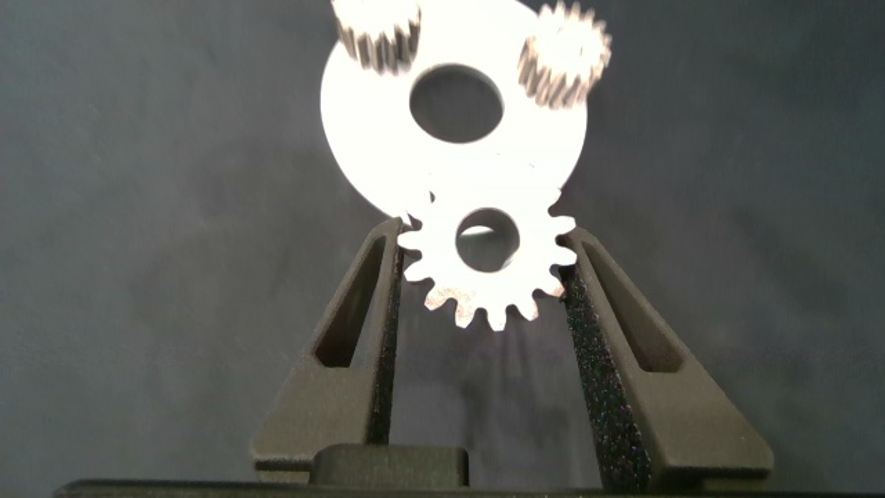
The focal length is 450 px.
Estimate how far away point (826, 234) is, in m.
0.248
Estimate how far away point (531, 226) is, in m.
0.107
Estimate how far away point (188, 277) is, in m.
0.210
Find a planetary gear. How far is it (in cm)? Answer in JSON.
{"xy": [490, 291], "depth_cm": 10.2}
